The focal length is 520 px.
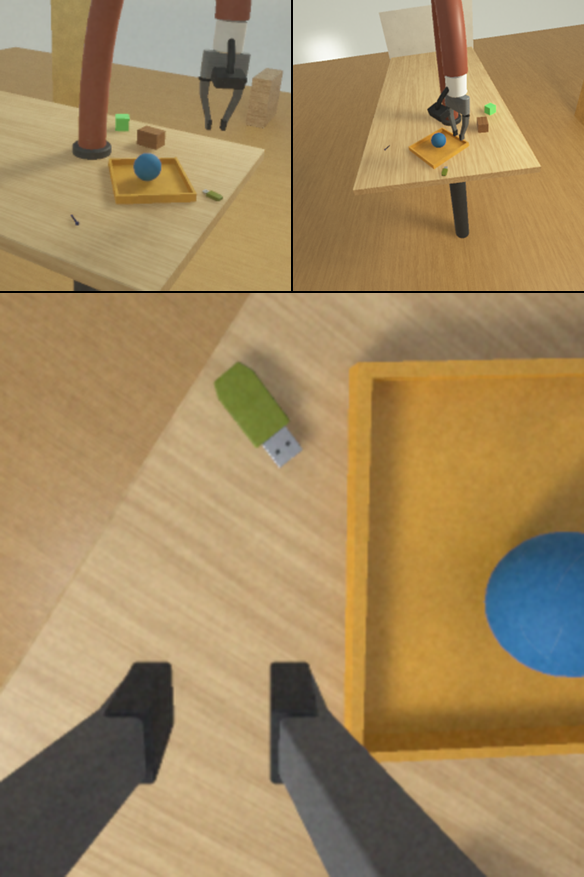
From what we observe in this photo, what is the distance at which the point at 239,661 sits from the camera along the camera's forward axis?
0.238 metres

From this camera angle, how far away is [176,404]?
3.349 feet

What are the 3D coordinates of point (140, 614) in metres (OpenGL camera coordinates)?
(-0.068, -0.013, -0.228)

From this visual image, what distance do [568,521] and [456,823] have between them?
161mm

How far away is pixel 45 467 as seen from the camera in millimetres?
1033

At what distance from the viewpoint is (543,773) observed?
0.269m

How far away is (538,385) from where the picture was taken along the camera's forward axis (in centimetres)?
21.2

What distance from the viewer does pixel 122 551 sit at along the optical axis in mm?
220

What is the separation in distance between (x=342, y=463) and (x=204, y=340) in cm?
90.7

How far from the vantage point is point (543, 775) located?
0.884 feet

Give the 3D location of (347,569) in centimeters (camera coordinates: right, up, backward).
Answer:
(2.4, 0.7, -22.6)

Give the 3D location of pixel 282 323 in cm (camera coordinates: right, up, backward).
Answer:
(-0.4, 10.3, -20.0)

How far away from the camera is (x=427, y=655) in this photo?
24.2 cm

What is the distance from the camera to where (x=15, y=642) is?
1.133m
